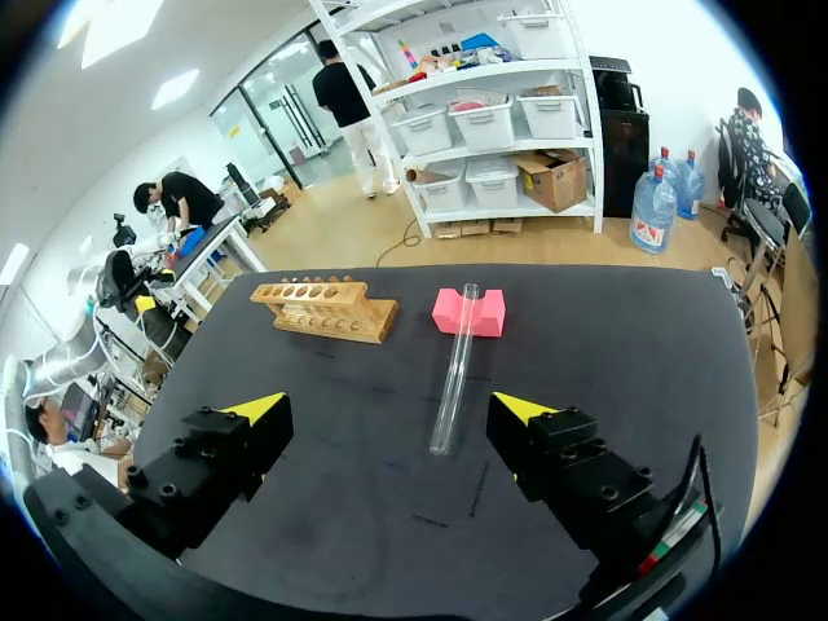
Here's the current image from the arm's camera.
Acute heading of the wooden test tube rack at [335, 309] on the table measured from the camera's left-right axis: 13°
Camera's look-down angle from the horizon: 46°
